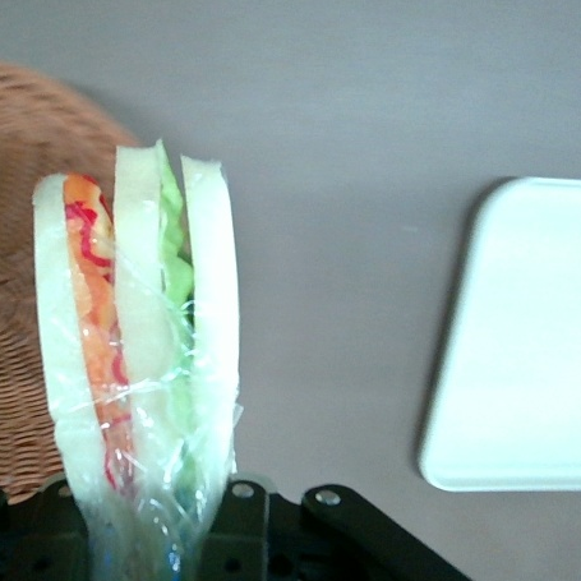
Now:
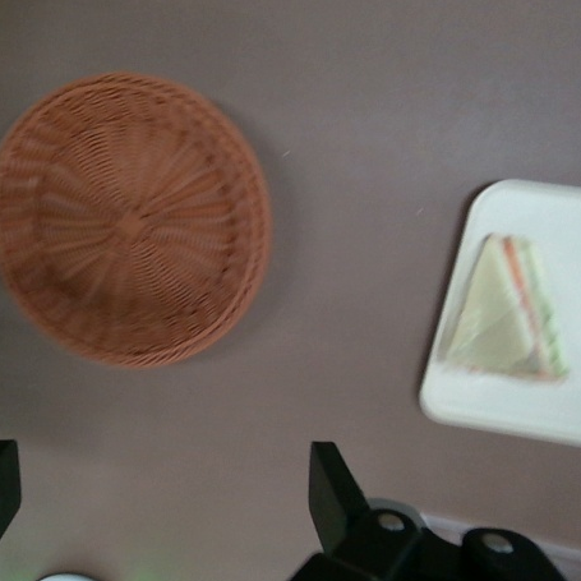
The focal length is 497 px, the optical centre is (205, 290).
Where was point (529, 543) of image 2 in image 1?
on the gripper
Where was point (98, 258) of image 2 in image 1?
out of view
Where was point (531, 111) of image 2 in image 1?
[549, 75]
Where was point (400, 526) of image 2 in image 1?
on the gripper
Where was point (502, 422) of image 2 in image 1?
[515, 475]
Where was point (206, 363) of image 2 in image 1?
hidden
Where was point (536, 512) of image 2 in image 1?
[554, 564]
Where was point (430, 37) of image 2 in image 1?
out of view
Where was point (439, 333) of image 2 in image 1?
[439, 385]
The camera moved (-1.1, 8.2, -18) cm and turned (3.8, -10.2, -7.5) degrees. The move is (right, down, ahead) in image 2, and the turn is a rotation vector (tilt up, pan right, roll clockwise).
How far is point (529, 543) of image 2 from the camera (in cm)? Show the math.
Match in image 1: it moves with the camera, so can't triangulate
Estimated depth ≈ 9.7 cm
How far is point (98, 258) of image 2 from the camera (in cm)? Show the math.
Match in image 1: out of view, so can't triangulate
Estimated depth ≈ 54.9 cm
